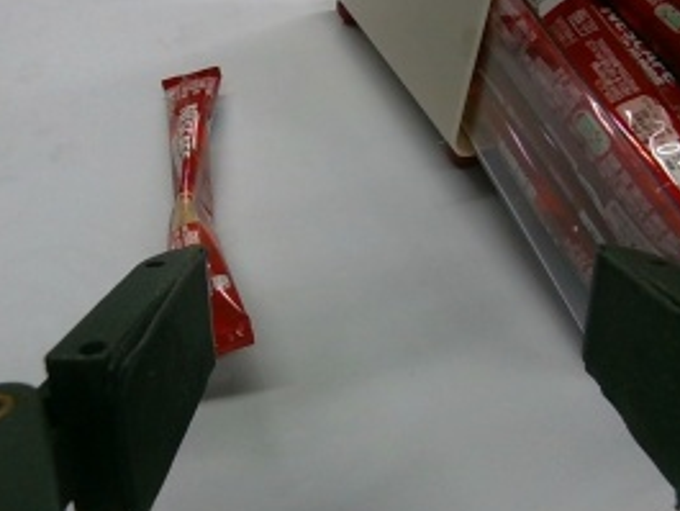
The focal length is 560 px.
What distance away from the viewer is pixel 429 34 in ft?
0.639

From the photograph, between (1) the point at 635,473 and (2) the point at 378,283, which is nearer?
(1) the point at 635,473

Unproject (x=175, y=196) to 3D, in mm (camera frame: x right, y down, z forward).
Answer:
(-53, -19, 181)

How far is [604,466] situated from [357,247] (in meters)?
0.099

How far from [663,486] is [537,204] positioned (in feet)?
0.274

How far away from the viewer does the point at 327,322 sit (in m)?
0.175

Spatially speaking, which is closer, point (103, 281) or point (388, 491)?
point (388, 491)

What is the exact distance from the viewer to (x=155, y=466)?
2.98 inches

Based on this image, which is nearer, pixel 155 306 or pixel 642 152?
pixel 155 306

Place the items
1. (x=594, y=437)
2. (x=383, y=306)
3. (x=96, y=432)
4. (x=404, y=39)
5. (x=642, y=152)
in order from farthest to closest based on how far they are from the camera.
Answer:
(x=404, y=39), (x=383, y=306), (x=594, y=437), (x=642, y=152), (x=96, y=432)

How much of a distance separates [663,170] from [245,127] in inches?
6.45

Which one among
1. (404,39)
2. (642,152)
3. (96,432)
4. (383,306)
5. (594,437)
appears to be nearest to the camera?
(96,432)

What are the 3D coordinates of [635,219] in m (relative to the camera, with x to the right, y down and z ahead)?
(0.072, -0.009, 0.133)

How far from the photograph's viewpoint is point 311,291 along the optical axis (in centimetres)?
18.2

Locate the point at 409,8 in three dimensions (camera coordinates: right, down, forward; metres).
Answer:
(0.026, -0.092, 0.204)

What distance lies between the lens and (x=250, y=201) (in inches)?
8.21

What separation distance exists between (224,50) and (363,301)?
0.165m

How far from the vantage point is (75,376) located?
66 mm

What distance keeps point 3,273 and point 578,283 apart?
18.3 centimetres

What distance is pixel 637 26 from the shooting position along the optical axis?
181 mm

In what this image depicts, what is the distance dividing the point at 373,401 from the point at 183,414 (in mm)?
82

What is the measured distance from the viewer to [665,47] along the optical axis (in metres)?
0.174

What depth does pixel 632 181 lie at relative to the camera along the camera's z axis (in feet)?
0.426
